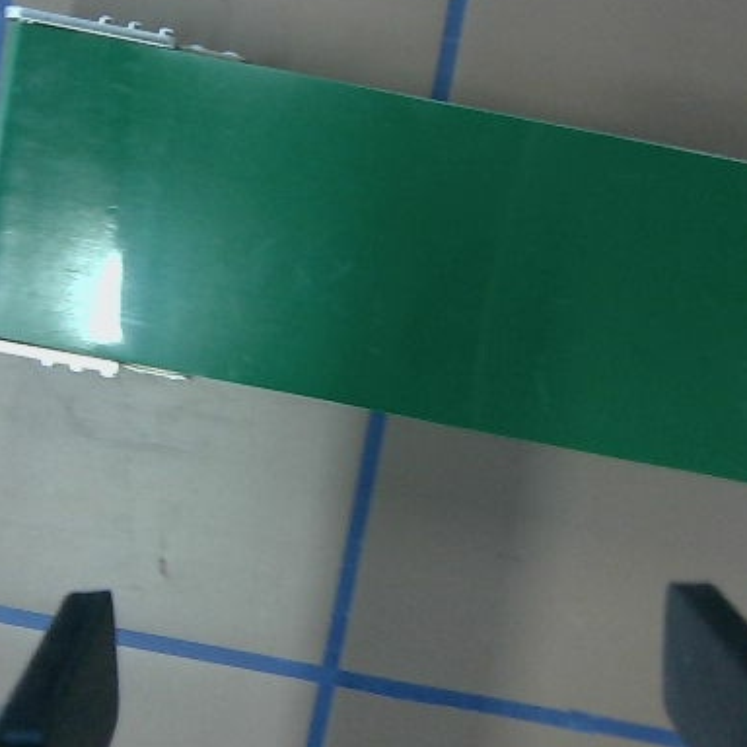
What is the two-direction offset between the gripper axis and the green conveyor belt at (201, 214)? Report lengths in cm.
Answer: Roughly 6.5 centimetres left and 6.2 centimetres up.
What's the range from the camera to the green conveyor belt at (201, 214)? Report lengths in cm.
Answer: Looks like 42.5 centimetres.
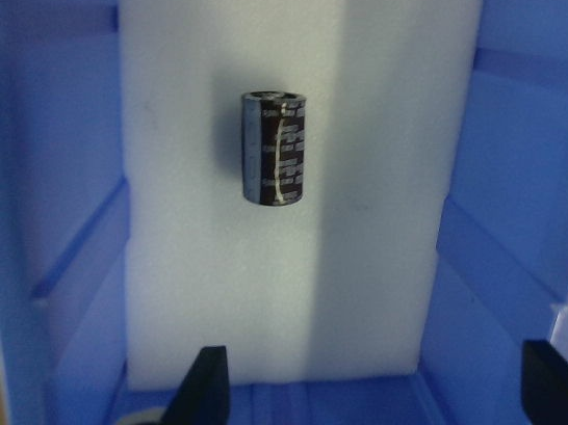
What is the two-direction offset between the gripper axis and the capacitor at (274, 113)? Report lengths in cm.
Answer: Roughly 4.1 centimetres left and 8.1 centimetres up.
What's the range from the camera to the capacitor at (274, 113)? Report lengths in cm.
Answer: Looks like 22.4 centimetres.
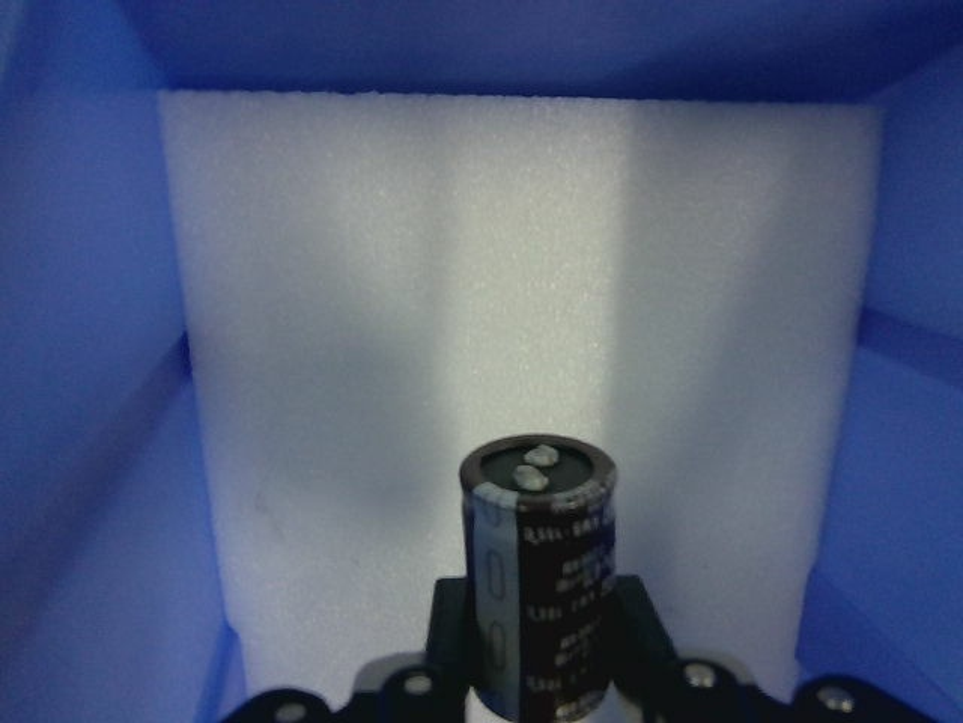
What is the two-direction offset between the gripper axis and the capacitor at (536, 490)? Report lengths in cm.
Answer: Roughly 0.2 centimetres left and 3.6 centimetres up.
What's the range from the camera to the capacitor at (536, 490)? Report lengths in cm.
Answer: Looks like 13.6 centimetres.
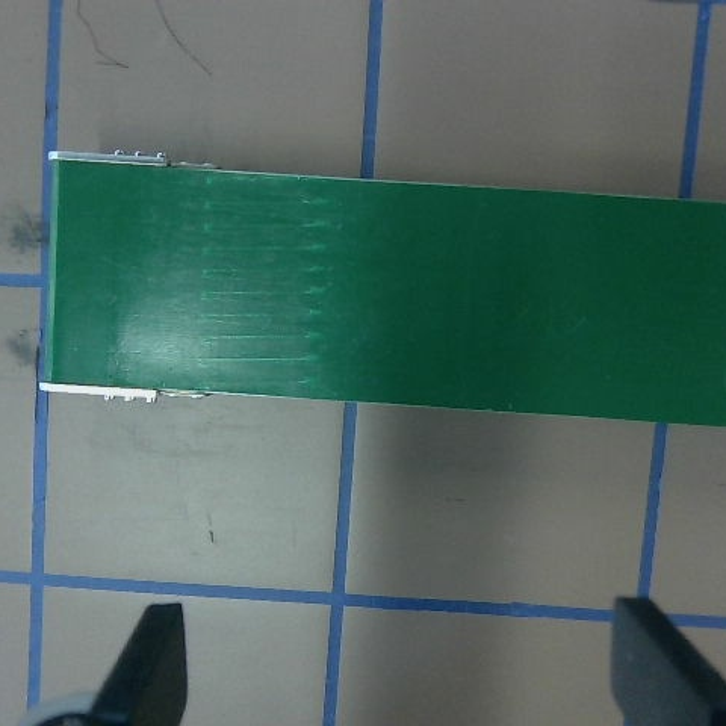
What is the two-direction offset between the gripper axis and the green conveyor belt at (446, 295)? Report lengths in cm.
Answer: Roughly 6.0 centimetres right and 7.1 centimetres up.
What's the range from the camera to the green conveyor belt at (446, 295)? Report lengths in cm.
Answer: Looks like 46.7 centimetres.
